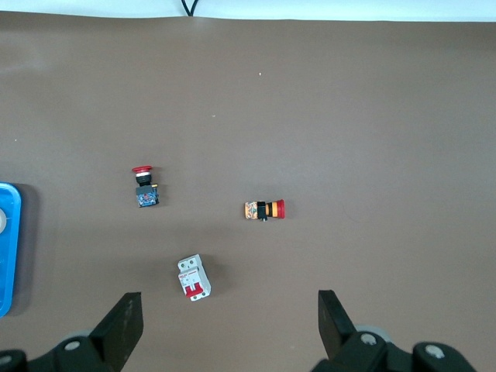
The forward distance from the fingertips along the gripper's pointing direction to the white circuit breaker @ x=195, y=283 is 36.1cm.
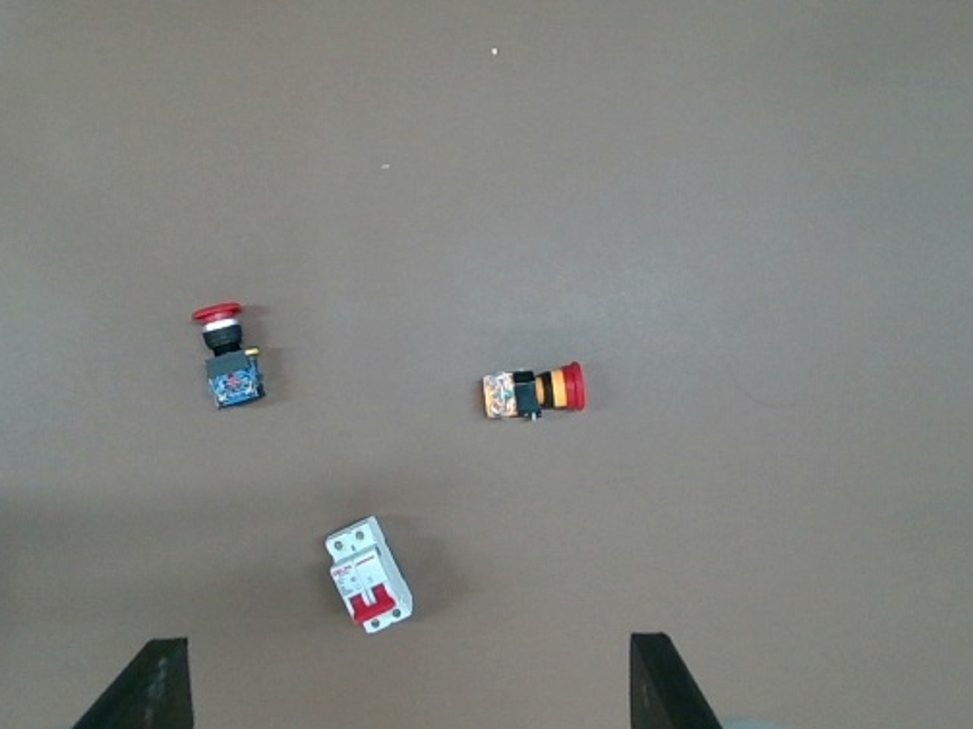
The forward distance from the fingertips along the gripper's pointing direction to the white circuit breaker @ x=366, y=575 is 36.0cm.
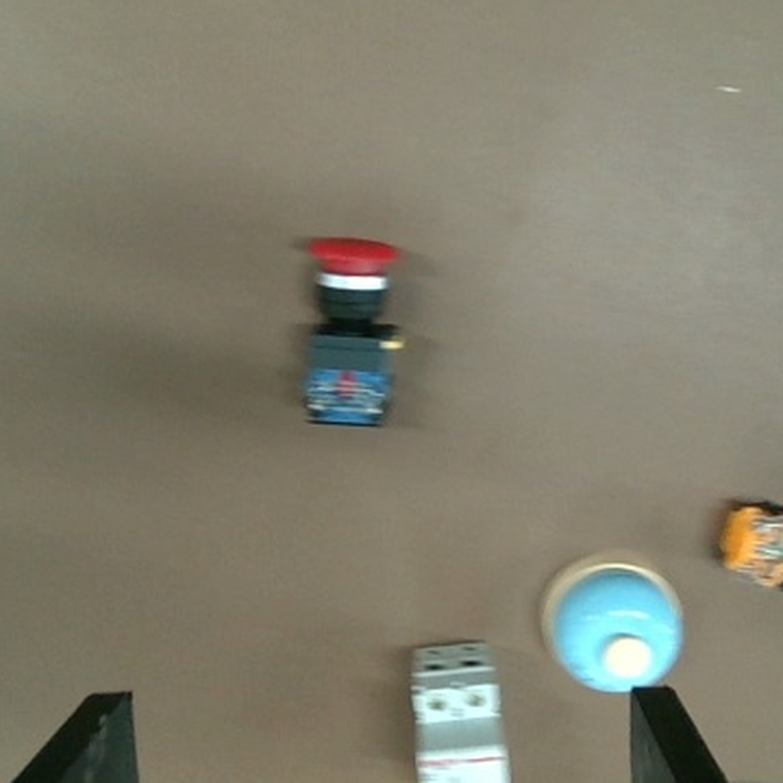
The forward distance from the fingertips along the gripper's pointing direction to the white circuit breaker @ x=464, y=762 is 18.5cm.
